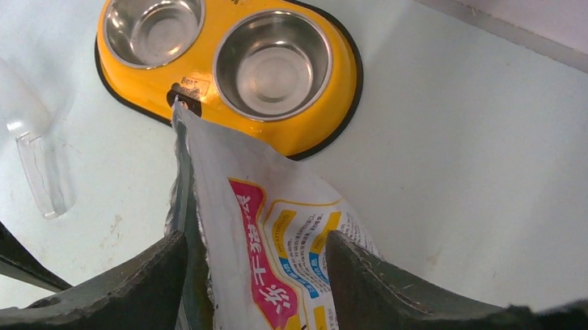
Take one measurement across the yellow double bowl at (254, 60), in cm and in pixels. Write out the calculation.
True size ~ 34.5 cm
Edge pixels: (97, 24), (359, 98)
Size in the image = sqrt((359 - 97)**2 + (98 - 24)**2) = 272 px
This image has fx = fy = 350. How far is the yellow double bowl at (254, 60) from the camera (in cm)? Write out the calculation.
Distance = focal length * true size / size in the image = 350 * 34.5 / 272 = 44.4 cm
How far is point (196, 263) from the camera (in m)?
0.148
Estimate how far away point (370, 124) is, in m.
0.420
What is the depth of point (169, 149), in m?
0.457
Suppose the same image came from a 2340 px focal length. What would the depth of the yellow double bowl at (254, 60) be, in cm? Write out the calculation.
Distance = focal length * true size / size in the image = 2340 * 34.5 / 272 = 296.8 cm
